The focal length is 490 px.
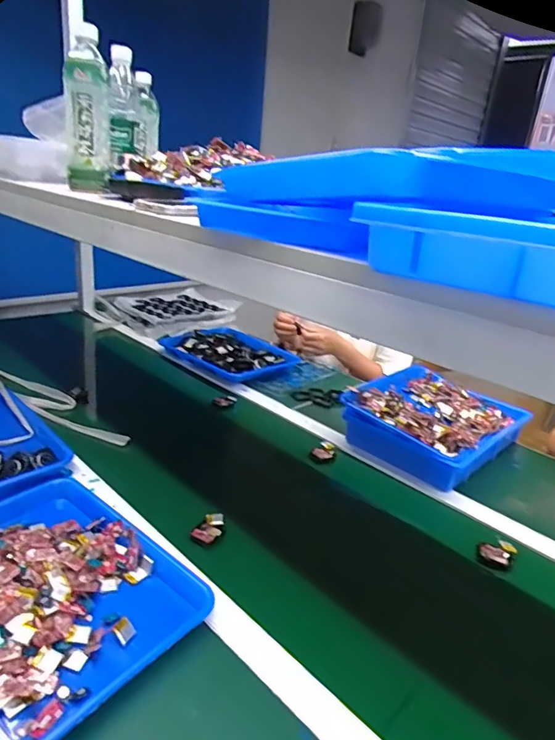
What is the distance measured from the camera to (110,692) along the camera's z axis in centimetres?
43.7

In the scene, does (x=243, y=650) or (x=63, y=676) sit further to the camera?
(x=243, y=650)

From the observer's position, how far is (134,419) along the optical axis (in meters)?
1.345

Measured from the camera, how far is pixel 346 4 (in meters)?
2.355

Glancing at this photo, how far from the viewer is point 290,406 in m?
1.065

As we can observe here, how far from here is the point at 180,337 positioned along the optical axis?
1.312 meters

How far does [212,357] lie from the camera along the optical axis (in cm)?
114.7

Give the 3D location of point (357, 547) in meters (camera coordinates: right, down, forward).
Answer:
(0.195, 0.431, 1.186)

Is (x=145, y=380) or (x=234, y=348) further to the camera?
(x=145, y=380)

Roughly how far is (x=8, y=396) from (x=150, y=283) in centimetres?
102.2

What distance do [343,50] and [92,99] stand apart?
7.495 ft

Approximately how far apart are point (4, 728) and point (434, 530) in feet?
2.084

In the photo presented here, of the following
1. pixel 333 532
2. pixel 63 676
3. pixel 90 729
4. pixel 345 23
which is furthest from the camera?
pixel 345 23

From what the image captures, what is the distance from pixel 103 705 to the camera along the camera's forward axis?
0.430 metres

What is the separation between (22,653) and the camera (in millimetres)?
475

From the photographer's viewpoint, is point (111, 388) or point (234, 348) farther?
point (111, 388)

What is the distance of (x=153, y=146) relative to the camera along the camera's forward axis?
3.190 feet

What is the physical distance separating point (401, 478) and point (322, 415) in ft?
0.852

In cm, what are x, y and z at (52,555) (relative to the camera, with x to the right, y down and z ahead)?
(-26.2, 21.6, 56.9)

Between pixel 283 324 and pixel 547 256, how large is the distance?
102.5 centimetres

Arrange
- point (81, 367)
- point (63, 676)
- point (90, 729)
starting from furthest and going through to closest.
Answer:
point (81, 367)
point (63, 676)
point (90, 729)

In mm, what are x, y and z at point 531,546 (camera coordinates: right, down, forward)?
(391, 271, 753)

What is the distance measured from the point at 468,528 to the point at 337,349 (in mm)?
546
